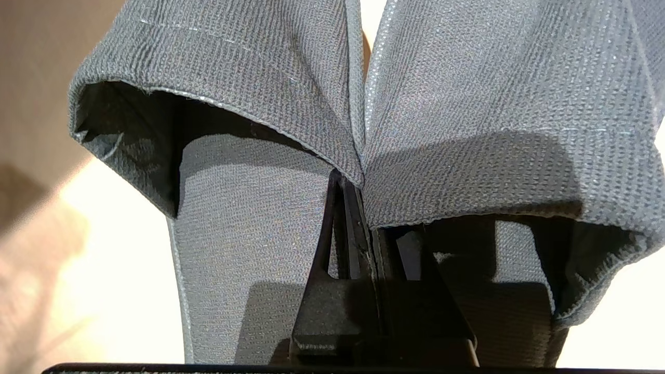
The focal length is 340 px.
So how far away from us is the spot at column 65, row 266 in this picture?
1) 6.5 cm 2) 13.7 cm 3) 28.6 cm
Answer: 3
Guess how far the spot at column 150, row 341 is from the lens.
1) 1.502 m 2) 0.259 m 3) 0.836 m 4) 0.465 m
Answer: 2
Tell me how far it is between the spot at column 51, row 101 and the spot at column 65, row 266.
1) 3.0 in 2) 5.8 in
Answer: 2
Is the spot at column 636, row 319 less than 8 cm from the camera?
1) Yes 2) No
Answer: 2
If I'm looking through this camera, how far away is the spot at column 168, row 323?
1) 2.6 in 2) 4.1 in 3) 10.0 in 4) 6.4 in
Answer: 3
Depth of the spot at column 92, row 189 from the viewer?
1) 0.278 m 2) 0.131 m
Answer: 1
